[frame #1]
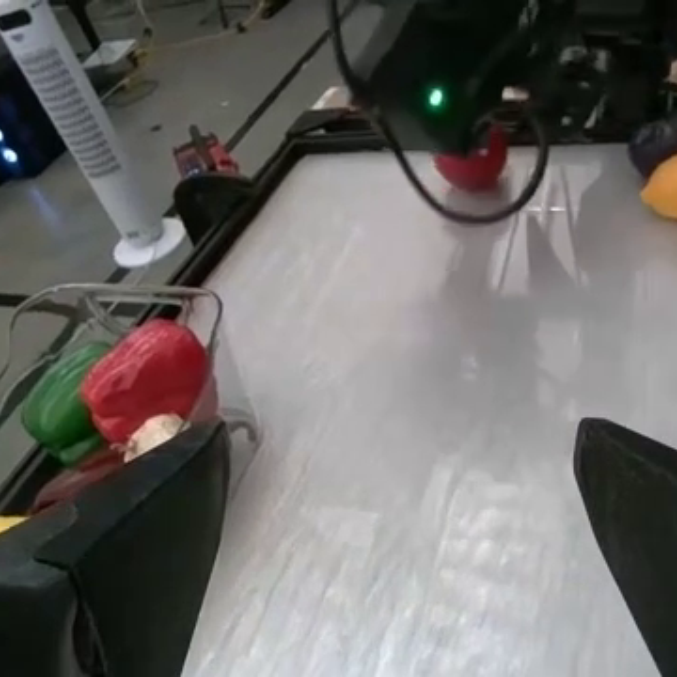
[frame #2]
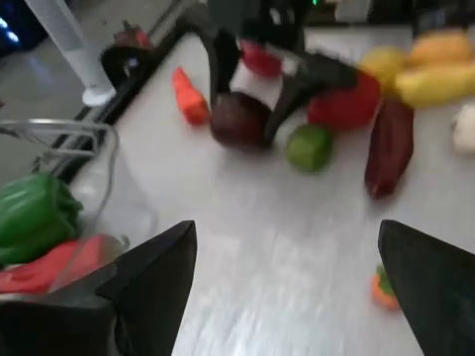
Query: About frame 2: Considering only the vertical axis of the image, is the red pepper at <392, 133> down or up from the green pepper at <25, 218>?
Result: up
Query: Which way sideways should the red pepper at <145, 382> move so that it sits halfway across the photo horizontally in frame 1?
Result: right
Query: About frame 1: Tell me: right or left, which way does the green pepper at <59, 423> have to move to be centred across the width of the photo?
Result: right
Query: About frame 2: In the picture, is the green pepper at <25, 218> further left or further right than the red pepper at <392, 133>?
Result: left
